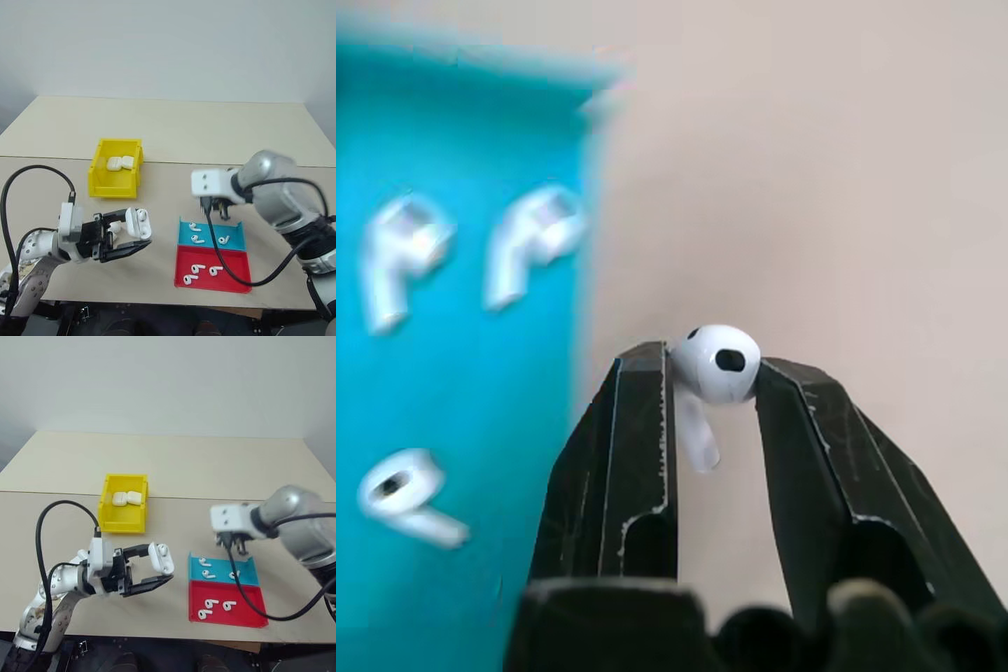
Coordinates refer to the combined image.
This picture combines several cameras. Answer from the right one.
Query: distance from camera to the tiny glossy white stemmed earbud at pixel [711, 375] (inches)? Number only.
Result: 3.6
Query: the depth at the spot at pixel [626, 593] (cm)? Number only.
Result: 4.8
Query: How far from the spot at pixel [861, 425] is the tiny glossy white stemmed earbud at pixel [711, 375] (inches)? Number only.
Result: 1.1
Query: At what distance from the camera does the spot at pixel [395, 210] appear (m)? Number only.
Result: 0.143
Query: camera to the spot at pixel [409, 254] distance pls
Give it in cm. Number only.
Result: 14.4
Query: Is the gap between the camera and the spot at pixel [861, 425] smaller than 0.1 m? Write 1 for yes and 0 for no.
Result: 1
